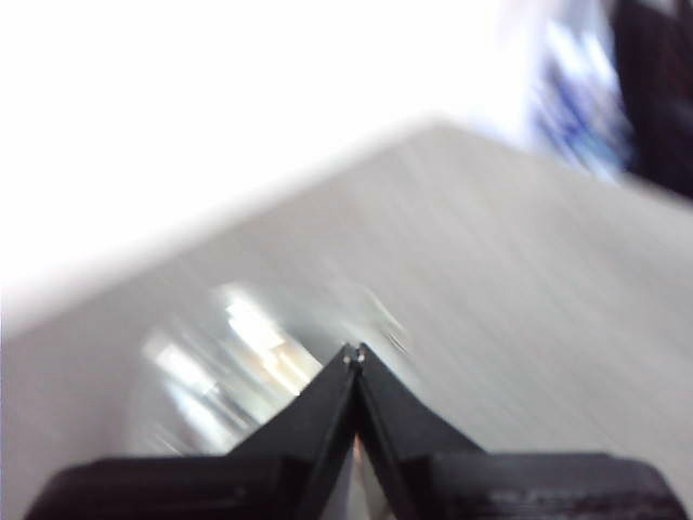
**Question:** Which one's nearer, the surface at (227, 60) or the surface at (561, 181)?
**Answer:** surface at (227, 60)

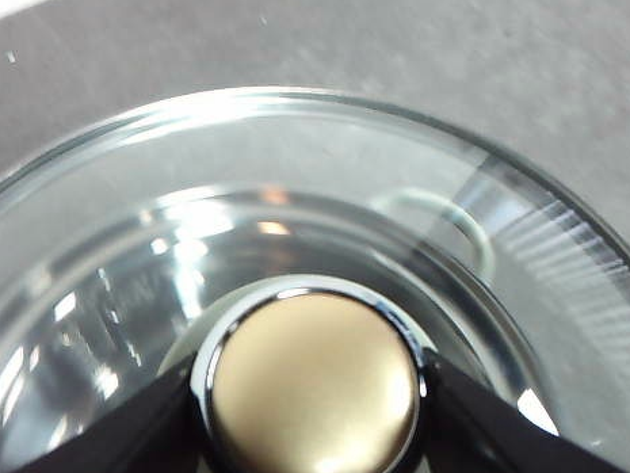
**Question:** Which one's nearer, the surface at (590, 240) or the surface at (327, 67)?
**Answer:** surface at (590, 240)

